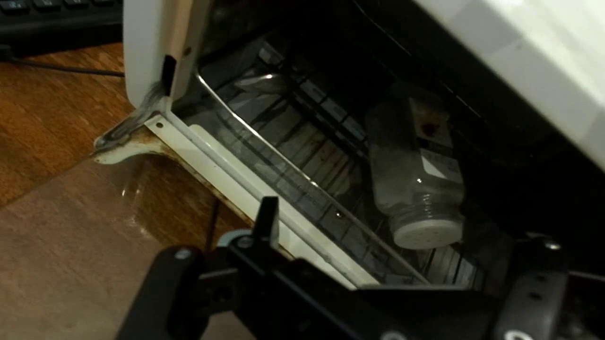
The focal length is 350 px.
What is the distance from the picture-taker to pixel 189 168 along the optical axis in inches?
8.92

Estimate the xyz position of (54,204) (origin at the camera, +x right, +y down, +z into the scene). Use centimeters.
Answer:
(-15.0, 2.0, 20.7)

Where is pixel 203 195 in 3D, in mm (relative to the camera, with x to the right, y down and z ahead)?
(-73, 17, 250)

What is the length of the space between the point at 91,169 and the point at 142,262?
0.229 ft

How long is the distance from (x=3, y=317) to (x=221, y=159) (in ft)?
0.454

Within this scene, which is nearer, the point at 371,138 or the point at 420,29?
the point at 371,138

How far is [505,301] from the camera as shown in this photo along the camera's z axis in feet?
0.260

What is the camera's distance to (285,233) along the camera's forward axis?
23.2 cm

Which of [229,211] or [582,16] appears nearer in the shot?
[582,16]

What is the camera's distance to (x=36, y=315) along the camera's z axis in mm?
180

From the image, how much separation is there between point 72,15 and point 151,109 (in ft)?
0.356

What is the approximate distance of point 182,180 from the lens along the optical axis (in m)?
0.248

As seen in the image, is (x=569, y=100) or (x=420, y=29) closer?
(x=569, y=100)

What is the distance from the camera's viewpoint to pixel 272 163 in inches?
10.38

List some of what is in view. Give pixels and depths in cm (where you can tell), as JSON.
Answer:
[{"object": "pale lid", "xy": [427, 234], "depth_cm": 20.1}, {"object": "jar", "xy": [396, 174], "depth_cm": 21.1}, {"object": "wire rack", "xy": [313, 183]}]

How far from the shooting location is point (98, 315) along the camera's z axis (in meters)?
0.191

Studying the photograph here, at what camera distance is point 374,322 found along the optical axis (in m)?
0.073
